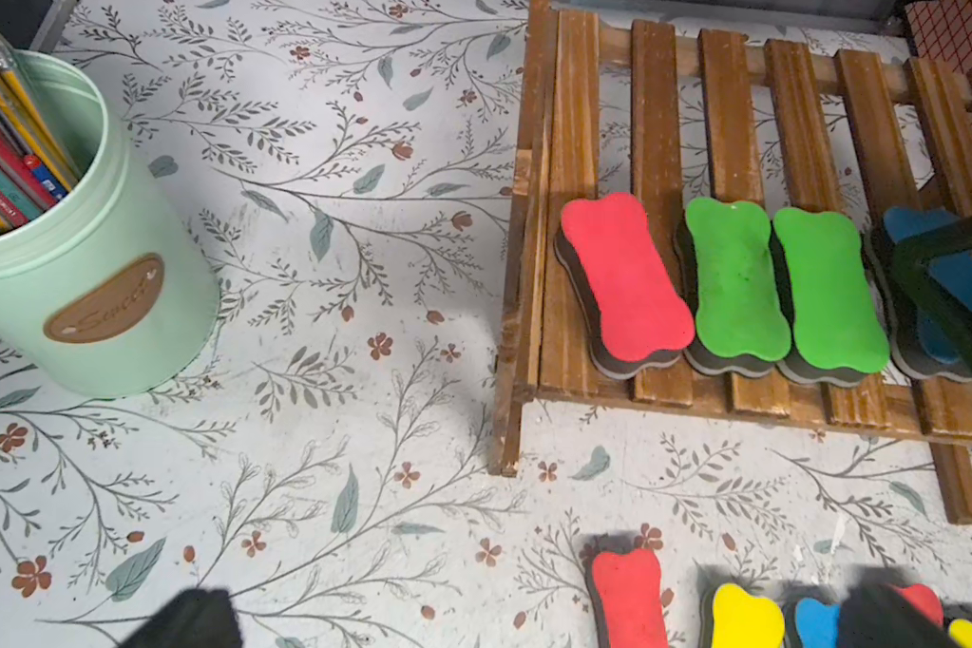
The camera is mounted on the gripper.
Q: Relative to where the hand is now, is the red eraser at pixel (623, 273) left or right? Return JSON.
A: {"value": "right"}
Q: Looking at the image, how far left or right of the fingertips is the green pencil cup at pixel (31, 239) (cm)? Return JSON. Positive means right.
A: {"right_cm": -20.2}
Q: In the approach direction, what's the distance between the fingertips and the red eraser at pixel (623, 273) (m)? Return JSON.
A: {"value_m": 0.164}
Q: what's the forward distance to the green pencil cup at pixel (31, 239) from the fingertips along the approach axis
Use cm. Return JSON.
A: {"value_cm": 17.4}
